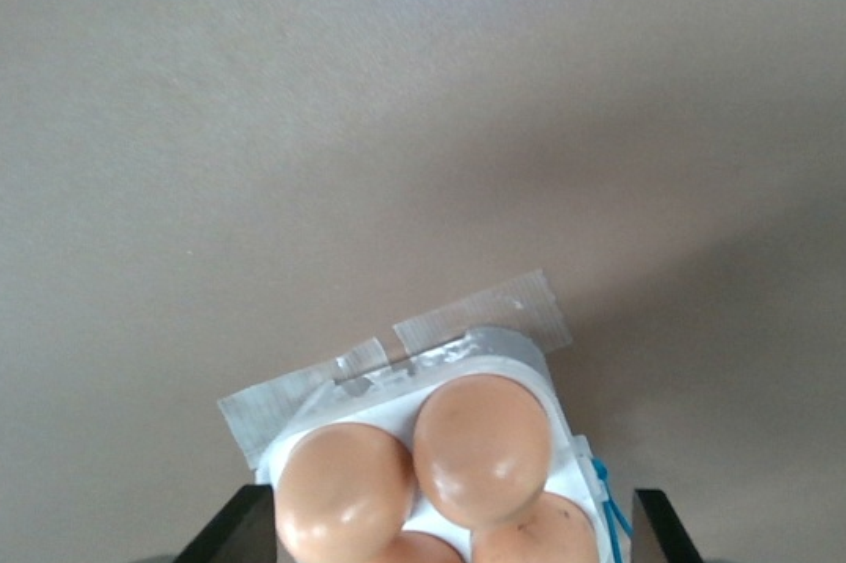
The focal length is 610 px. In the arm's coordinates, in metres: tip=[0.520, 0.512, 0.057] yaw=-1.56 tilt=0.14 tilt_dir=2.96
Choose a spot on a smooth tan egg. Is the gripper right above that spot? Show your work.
Smooth tan egg: at (483, 431)
Going straight down, the gripper lands at: (460, 492)
Offset right in the picture ≈ 0.006 m
Offset up in the picture ≈ 0.015 m
Picture right, in the arm's axes = (cos(yaw), sin(yaw)) = (cos(-1.56), sin(-1.56)) = (0.011, -1.000)
Picture up, in the arm's axes = (-sin(yaw), cos(yaw)) = (1.000, 0.011)
Move = offset right * picture right + offset up * picture up = 0.006 * (0.011, -1.000) + 0.015 * (1.000, 0.011) = (0.015, -0.006) m
Goal = tip + move = (0.520, 0.512) + (0.015, -0.006) = (0.535, 0.506) m
Distance to move = sqrt(0.015^2 + (-0.006)^2) = 0.016 m
Lined up (within 0.02 m)? 0.016 < 0.02, so yes
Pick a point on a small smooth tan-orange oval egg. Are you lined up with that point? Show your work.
Small smooth tan-orange oval egg: at (346, 483)
Going straight down, the gripper lands at: (460, 492)
Offset right in the picture ≈ -0.034 m
Offset up in the picture ≈ -0.004 m
Picture right, in the arm's axes = (cos(yaw), sin(yaw)) = (cos(-1.56), sin(-1.56)) = (0.011, -1.000)
Picture up, in the arm's axes = (-sin(yaw), cos(yaw)) = (1.000, 0.011)
Move = offset right * picture right + offset up * picture up = -0.034 * (0.011, -1.000) + (-0.004) * (1.000, 0.011) = (-0.004, 0.034) m
Goal = tip + move = (0.520, 0.512) + (-0.004, 0.034) = (0.516, 0.546) m
Distance to move = sqrt((-0.004)^2 + 0.034^2) = 0.034 m
Lined up (within 0.02 m)? 0.034 >= 0.02, so no
